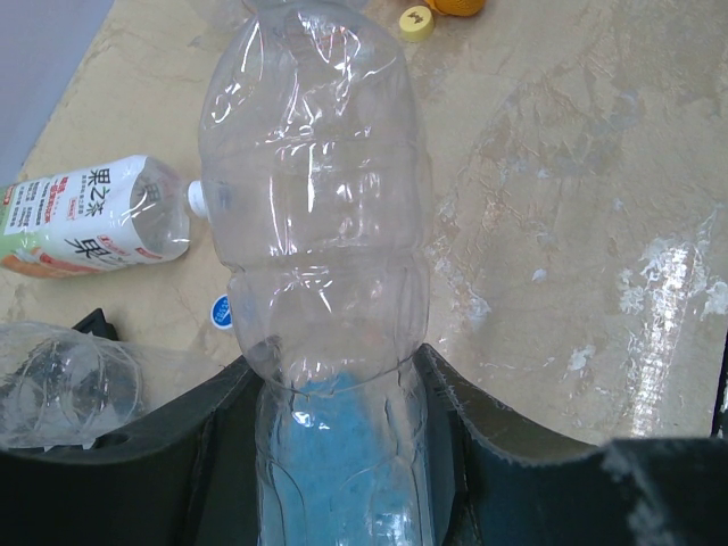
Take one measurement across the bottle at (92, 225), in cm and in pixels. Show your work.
Real size ~ 8.5 cm
Opposite edges: (83, 169), (100, 270)
Apparent size = sqrt((100 - 83)**2 + (270 - 169)**2) = 102 px
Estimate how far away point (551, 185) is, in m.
0.31
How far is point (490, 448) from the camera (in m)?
0.07
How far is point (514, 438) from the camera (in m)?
0.07
